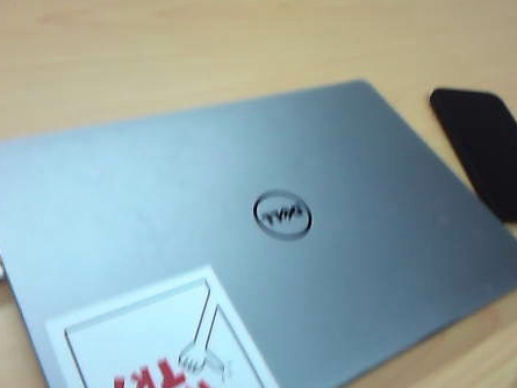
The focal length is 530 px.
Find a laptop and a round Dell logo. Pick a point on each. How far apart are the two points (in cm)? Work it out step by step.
Laptop: pixel (256, 249), depth ≈ 32.6 cm
Round Dell logo: pixel (281, 212), depth ≈ 35.1 cm
Gap across the image ≈ 2.8 cm
Depth gap = 35.1 - 32.6 = 2.5 cm
Distance = √(gap across the image² + depth gap²) = √(2.8² + 2.5²) = 3.8 cm
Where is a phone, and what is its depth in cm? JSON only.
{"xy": [503, 167], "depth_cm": 46.7}
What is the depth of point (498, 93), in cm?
57.1
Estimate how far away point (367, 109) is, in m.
0.454
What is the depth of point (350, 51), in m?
0.548
